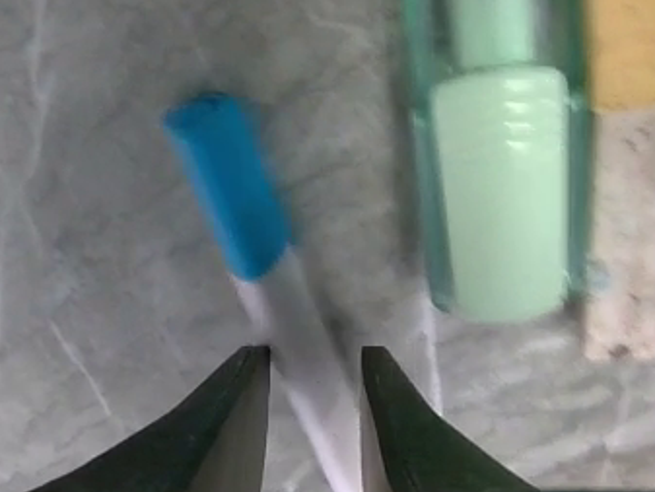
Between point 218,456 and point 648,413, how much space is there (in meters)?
0.11

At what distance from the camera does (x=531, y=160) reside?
0.11 meters

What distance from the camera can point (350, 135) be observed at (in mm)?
127

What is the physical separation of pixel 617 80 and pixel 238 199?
0.199 ft

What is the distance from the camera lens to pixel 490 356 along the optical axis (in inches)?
6.29

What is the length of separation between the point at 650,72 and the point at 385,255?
0.06 m

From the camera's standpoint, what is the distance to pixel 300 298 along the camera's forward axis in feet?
0.48

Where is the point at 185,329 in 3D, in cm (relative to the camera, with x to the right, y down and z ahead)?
(-2.9, 1.7, 15.8)

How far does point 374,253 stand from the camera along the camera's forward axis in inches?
5.63

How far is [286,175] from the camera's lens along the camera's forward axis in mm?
133

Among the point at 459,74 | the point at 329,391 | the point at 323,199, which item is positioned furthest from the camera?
the point at 329,391

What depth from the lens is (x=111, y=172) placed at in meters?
0.13

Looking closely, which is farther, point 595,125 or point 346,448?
point 346,448

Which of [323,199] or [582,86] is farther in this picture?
[323,199]

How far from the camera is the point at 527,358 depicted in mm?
160

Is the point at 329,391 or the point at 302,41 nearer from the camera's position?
the point at 302,41

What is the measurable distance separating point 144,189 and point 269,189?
0.075 ft

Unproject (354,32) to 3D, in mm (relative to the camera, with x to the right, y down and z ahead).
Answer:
(4, -32, 116)

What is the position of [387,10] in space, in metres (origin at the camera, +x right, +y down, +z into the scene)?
(0.009, -0.035, 0.113)

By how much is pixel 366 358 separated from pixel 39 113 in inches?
2.70

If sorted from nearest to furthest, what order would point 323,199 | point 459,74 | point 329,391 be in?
point 459,74 < point 323,199 < point 329,391

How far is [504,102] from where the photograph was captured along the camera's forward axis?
108 millimetres
